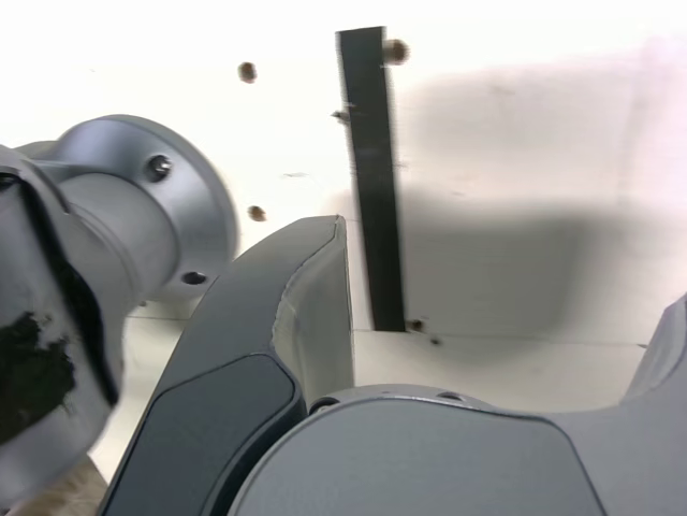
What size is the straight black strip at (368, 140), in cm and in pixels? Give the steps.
True size ≈ 14.8 cm
Endpoints: (360, 29), (383, 330)
Size in pixels = √((383 − 360)² + (330 − 29)²) = 302 px
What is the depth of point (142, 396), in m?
0.322
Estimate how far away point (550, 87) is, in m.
0.157
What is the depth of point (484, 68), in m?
0.159
